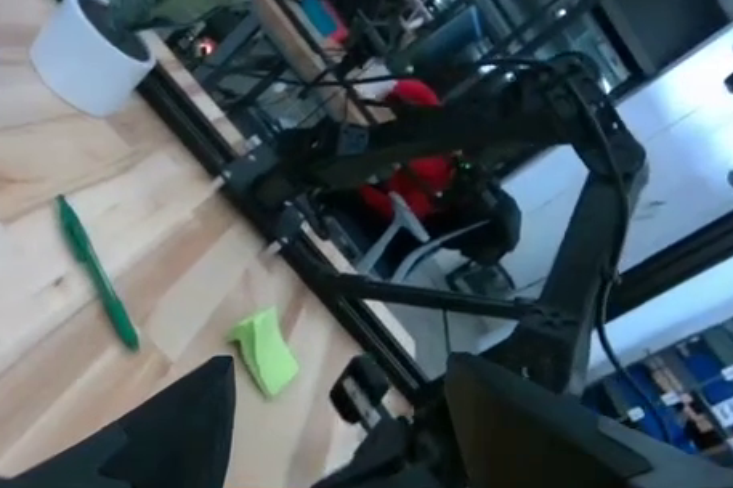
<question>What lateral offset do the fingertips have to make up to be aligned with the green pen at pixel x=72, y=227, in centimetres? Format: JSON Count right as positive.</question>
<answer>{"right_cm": -18.2}</answer>
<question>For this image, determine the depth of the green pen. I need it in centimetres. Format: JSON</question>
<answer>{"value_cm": 40.8}</answer>
